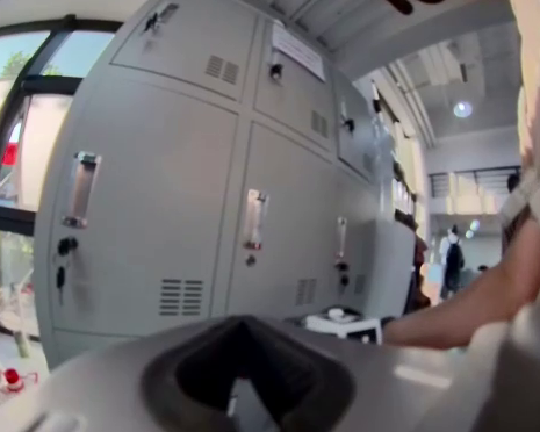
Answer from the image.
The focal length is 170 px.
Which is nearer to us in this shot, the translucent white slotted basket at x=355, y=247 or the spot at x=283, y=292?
Translucent white slotted basket not found

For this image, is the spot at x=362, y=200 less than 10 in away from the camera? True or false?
False

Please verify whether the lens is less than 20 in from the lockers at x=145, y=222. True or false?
True

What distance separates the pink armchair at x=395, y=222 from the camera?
Not in frame

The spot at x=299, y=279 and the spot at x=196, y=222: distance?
Approximately 10.4 in

